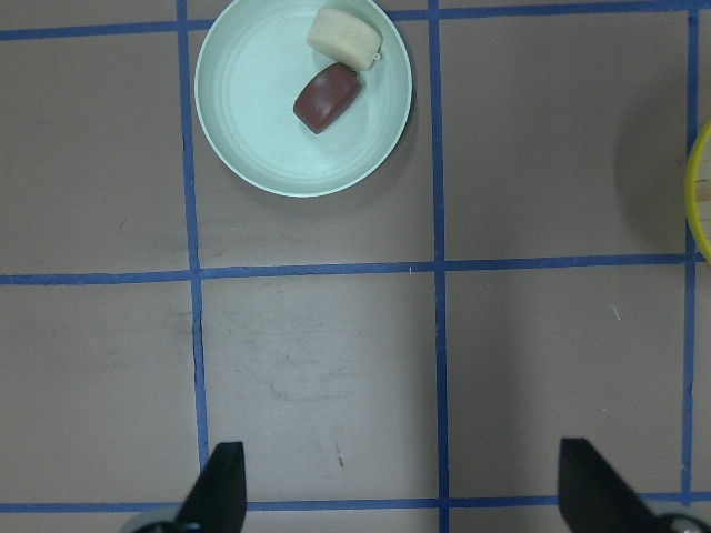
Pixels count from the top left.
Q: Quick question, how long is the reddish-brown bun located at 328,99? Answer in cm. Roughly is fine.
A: 6
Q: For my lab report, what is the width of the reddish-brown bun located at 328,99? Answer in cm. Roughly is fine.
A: 4
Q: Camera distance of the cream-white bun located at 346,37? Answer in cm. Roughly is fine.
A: 47
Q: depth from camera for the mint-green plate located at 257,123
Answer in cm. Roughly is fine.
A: 50
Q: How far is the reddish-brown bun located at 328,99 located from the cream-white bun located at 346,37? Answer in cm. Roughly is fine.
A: 6
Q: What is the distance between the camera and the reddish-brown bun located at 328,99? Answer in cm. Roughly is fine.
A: 46
